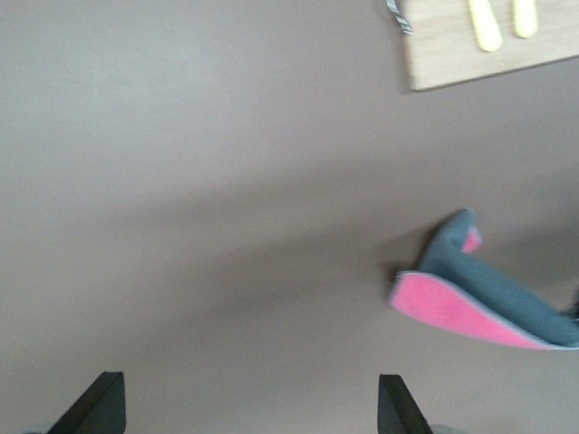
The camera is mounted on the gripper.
Quick one: the spot at pixel column 104, row 248 nearer the lens than the spot at pixel column 336, row 394? (Y/N)
Y

Let me know whether the spot at pixel column 131, row 311 is farther from the camera than 34 in. (Y/N)
N

distance camera the spot at pixel column 250, row 34
Maybe 17.6 in.

What is the distance between the camera and the spot at pixel column 529, row 306?
Roughly 16.8 in from the viewpoint.

Range to the spot at pixel column 36, row 31?
Somewhere near 15.9 in.

From this vantage point, how far off is the spot at pixel column 181, row 99?
That's 17.6 in.

